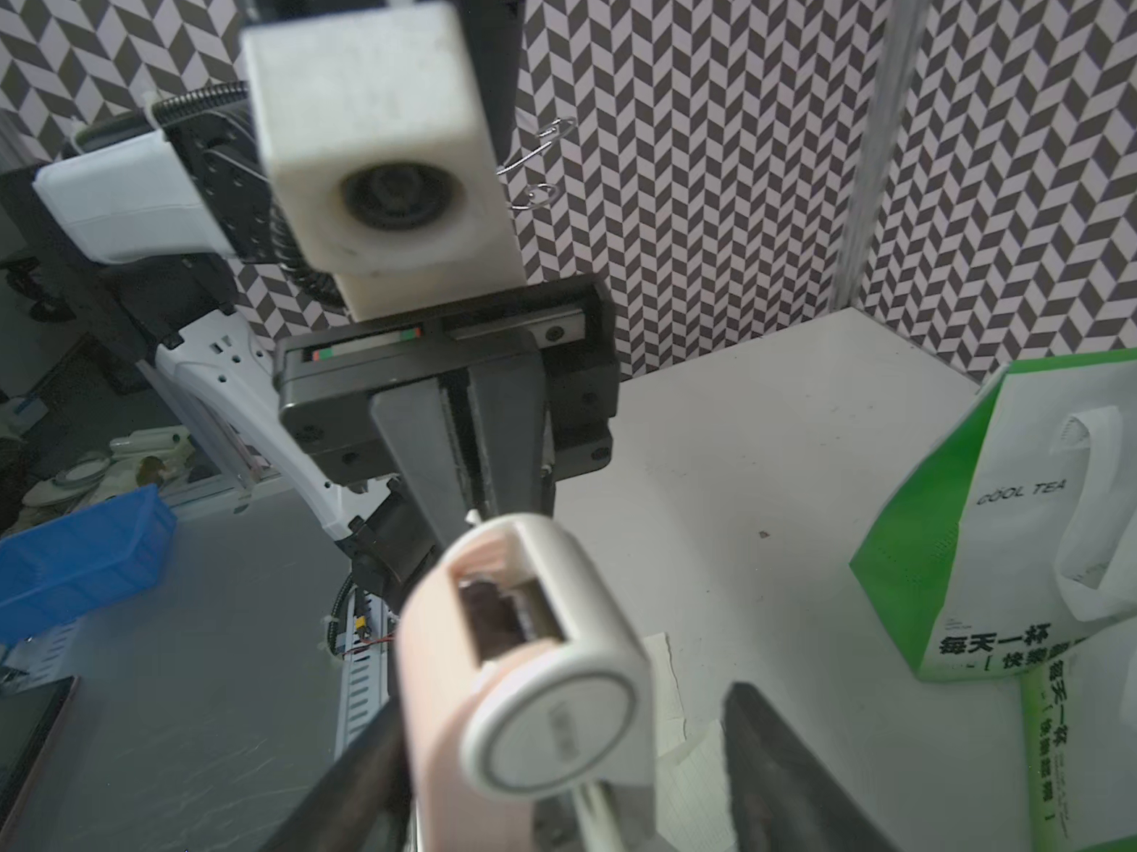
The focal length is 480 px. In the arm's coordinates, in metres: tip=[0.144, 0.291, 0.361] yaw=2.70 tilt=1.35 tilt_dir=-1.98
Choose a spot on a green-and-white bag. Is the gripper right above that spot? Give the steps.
Green-and-white bag: pixel (983, 524)
Spot straight below the gripper: (563, 715)
Error right in the image ≈ 0.274 m
Error up in the image ≈ 0.179 m
Image right, in the arm's axes = (cos(yaw), sin(yaw)) = (cos(2.70), sin(2.70)) = (-0.904, 0.427)
Image up, in the arm's axes = (-sin(yaw), cos(yaw)) = (-0.427, -0.904)
Move = error right · image right + error up · image up = 0.274 · (-0.904, 0.427) + 0.179 · (-0.427, -0.904) = (-0.324, -0.045) m
Goal = tip + move = (0.144, 0.291) + (-0.324, -0.045) = (-0.180, 0.246) m
Distance to move = √((-0.324)² + (-0.045)²) = 0.327 m
Lined up (within 0.02 m)? 0.327 ≥ 0.02, so no
